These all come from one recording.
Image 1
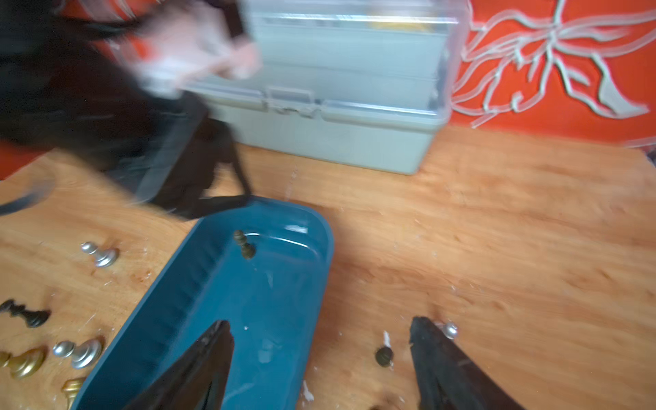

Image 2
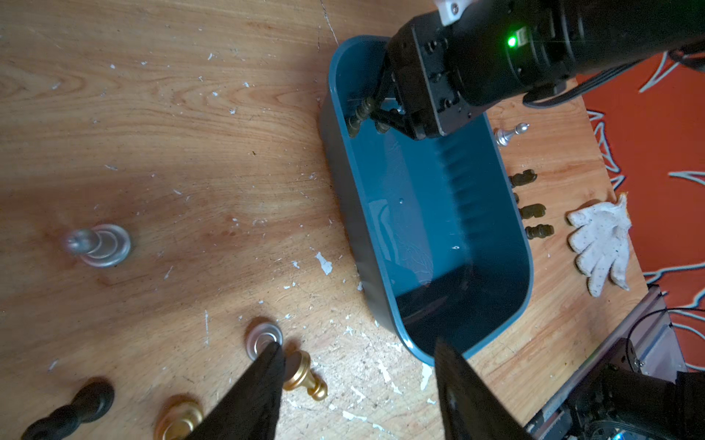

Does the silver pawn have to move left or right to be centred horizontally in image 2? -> right
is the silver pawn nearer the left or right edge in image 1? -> left
